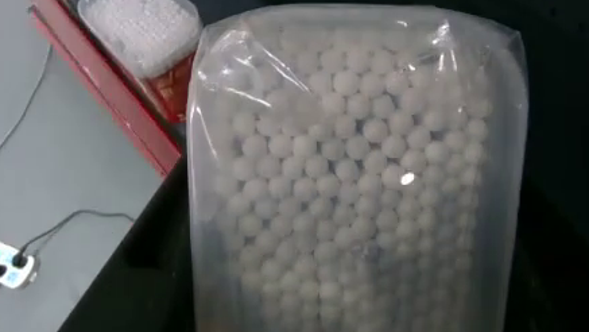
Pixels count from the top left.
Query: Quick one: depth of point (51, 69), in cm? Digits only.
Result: 150.7
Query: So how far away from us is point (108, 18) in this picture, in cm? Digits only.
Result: 31.4
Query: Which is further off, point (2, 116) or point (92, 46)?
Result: point (2, 116)
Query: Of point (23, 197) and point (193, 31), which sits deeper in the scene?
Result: point (23, 197)
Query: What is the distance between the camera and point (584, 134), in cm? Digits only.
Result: 33.2
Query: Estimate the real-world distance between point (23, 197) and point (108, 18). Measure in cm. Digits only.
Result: 128.7
